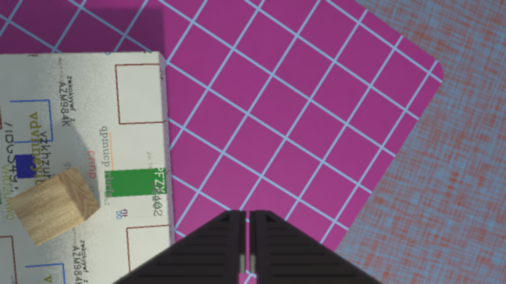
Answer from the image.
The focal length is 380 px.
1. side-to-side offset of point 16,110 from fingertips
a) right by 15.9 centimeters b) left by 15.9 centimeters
b
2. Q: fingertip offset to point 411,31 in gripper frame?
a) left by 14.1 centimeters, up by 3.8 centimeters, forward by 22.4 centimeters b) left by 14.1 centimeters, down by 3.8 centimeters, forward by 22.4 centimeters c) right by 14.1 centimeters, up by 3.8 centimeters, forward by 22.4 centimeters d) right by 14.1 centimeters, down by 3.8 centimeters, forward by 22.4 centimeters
c
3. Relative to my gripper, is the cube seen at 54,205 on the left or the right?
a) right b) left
b
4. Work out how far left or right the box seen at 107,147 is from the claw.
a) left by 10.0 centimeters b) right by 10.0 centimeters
a
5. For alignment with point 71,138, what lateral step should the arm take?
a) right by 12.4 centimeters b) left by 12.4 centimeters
b
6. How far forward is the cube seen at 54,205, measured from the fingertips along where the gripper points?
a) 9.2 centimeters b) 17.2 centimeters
a
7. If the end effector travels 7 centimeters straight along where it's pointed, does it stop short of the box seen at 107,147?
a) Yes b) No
a
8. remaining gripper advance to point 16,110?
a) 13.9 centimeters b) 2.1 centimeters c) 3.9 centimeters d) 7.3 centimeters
a
